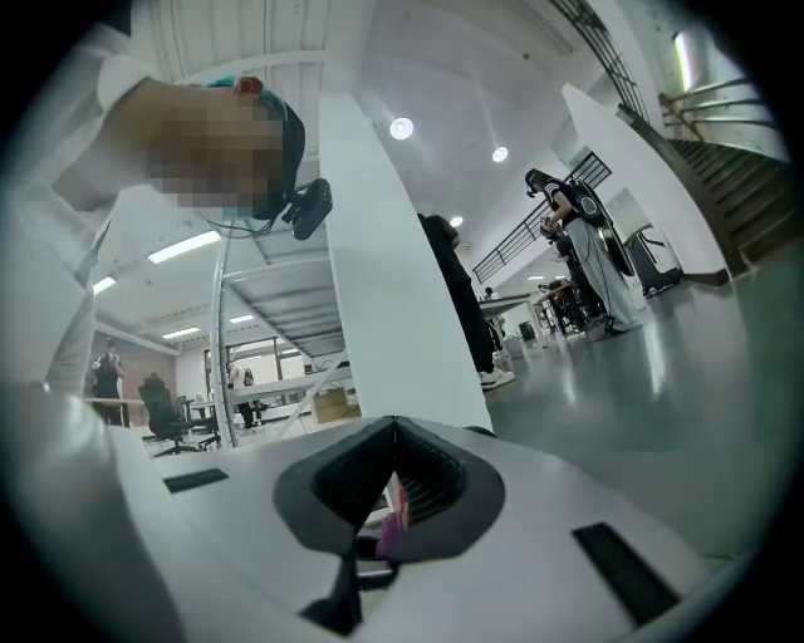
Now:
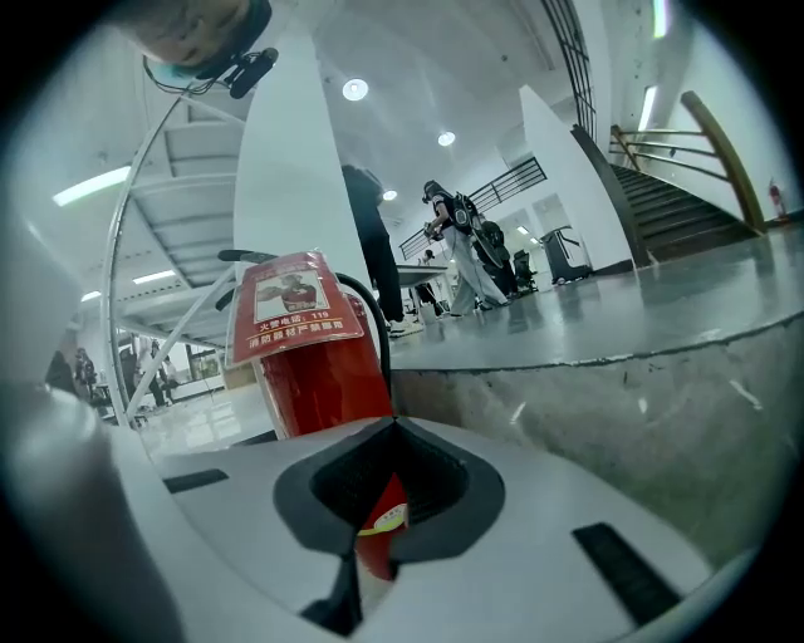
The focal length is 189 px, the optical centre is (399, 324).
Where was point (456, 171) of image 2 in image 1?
[516, 184]
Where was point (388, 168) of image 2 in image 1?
[450, 199]
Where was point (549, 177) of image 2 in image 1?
[614, 171]
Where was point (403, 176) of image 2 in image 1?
[465, 201]
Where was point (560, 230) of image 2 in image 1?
[642, 231]
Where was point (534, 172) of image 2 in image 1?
[597, 168]
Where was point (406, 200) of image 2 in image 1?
[473, 221]
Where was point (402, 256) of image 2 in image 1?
[479, 283]
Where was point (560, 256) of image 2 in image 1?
[647, 262]
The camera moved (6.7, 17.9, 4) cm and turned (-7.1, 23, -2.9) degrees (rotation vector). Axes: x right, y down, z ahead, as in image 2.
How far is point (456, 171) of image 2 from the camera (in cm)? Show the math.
Same point in image 1: (516, 184)
Lens distortion: too large to triangulate
Depth ≈ 502.6 cm
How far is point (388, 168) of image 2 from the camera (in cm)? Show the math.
Same point in image 1: (450, 199)
Lens distortion: too large to triangulate
Depth ≈ 489.8 cm
